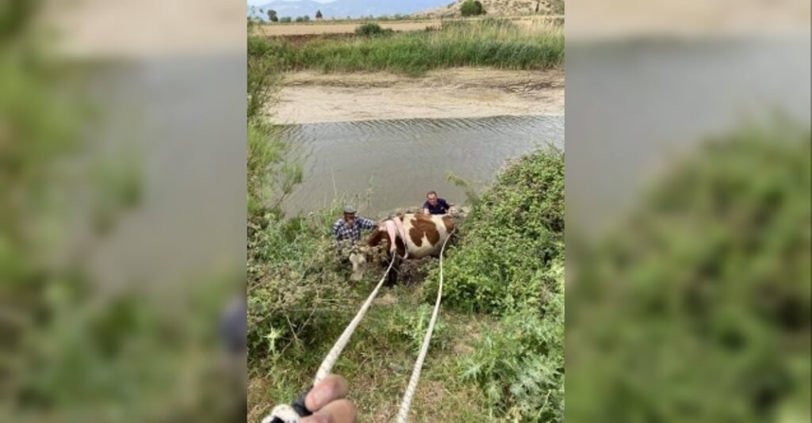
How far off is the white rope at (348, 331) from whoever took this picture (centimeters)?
501.3

